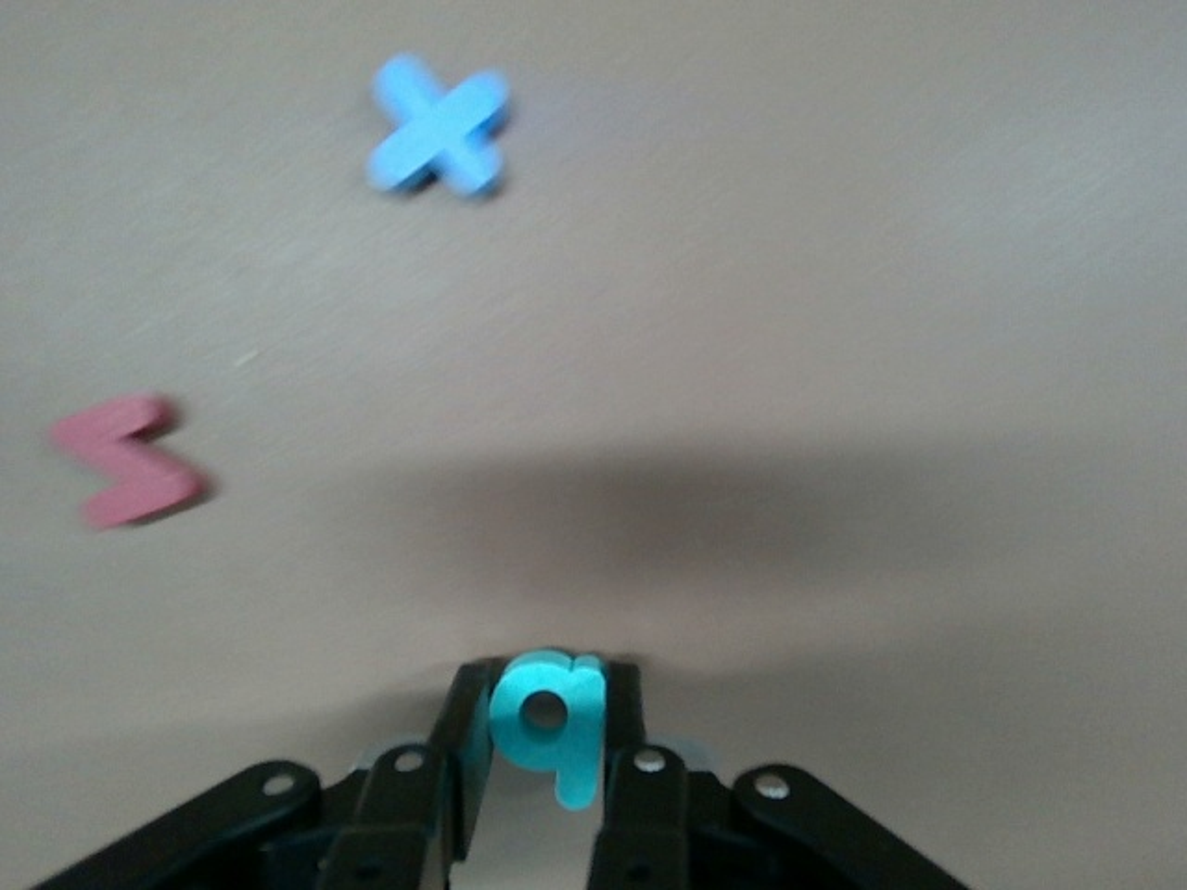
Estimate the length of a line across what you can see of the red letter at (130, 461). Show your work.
Actual size ~ 2.5 cm
Edge pixels: (106, 402), (153, 515)
Apparent size = sqrt((153 - 106)**2 + (515 - 402)**2) = 122 px
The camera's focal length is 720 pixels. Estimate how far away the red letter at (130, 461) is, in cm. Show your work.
Distance = focal length * actual size / apparent size = 720 * 2.5 / 122 = 14.8 cm
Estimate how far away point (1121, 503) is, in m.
0.170
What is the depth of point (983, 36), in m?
0.159
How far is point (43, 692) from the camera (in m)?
0.159
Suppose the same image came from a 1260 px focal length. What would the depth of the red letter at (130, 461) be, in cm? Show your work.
Distance = focal length * actual size / apparent size = 1260 * 2.5 / 122 = 25.8 cm
